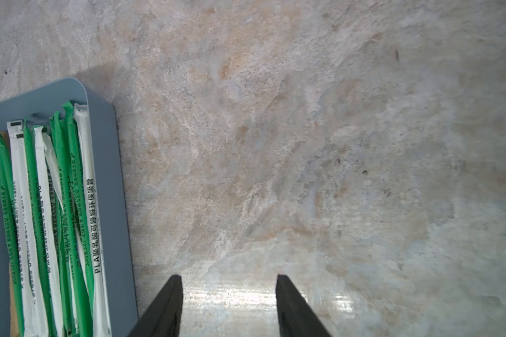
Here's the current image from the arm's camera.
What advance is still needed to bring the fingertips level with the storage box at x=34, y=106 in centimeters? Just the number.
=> 17.2
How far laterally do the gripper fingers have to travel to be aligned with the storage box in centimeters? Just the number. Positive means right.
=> -22.9
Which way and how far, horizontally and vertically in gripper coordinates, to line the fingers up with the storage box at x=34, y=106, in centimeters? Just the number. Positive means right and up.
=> -22.9, 4.7
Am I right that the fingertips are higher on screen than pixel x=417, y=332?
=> yes
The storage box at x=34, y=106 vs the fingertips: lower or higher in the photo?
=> higher
